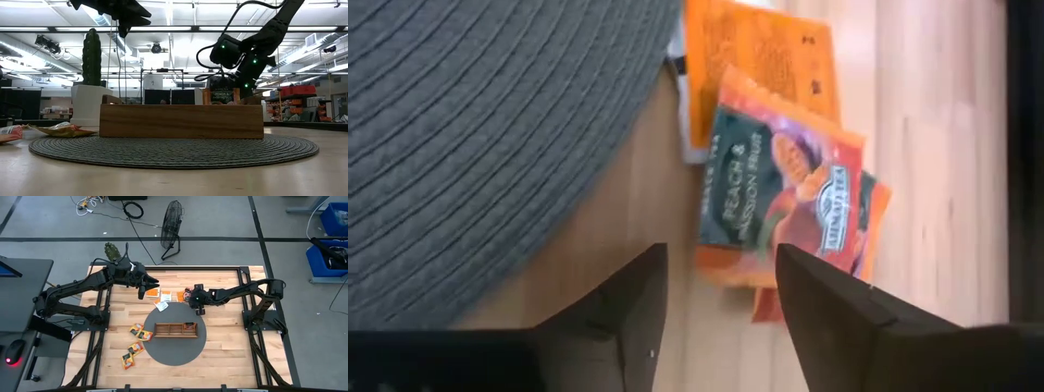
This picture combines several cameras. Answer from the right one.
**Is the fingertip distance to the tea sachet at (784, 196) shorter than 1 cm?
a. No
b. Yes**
a.

